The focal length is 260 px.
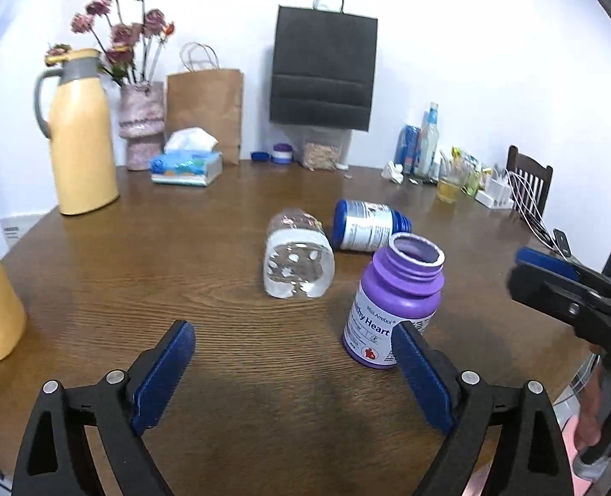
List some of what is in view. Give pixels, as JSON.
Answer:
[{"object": "clear bottle", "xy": [298, 256]}]

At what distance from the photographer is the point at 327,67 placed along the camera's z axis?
0.520 m

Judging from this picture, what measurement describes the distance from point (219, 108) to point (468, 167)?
817mm

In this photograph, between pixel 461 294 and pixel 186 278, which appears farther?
pixel 461 294

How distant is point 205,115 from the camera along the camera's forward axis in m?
0.581

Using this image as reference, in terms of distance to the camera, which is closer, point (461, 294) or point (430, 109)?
point (461, 294)

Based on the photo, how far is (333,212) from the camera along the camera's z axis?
0.451 meters

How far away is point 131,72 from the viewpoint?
42.2cm

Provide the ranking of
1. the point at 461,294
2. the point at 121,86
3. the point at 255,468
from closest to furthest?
1. the point at 255,468
2. the point at 461,294
3. the point at 121,86

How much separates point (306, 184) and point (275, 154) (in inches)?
7.84

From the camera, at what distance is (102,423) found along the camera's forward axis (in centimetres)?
4.2

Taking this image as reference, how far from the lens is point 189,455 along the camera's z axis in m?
0.114

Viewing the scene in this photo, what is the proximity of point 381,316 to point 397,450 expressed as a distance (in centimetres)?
10.1

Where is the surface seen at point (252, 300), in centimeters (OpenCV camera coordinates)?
(-5.1, 5.1, 24.7)

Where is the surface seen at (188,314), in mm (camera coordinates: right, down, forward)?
(-106, 61, 218)

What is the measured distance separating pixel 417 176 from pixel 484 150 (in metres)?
0.398

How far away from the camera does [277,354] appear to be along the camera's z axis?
19.9 cm

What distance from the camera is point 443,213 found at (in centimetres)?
54.0
